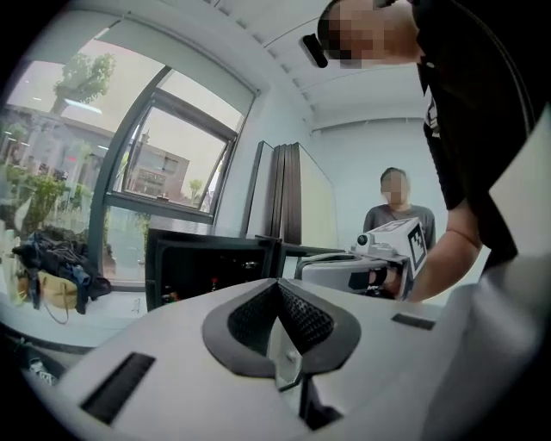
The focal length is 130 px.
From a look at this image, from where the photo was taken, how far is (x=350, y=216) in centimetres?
140.9

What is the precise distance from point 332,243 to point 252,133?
1326mm

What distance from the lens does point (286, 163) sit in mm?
976

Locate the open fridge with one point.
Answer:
(207, 270)

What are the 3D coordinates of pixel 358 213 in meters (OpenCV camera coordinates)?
(0.955, -0.061, 1.360)

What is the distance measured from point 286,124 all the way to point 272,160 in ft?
2.200

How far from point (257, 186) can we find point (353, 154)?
4.555ft

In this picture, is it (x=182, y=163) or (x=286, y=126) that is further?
(x=286, y=126)

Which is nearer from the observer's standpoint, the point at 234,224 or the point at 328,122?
the point at 234,224

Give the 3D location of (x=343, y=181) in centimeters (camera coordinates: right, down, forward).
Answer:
(86.4, -47.5, 151.6)

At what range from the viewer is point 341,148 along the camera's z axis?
62.04 inches

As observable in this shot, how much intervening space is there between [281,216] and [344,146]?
1484mm

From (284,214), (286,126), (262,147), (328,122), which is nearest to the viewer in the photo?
(284,214)

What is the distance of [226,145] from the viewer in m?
1.169

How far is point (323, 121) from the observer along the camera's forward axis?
1.675m

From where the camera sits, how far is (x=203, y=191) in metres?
1.162

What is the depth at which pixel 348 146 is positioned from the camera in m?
1.521

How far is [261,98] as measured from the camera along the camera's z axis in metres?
1.123
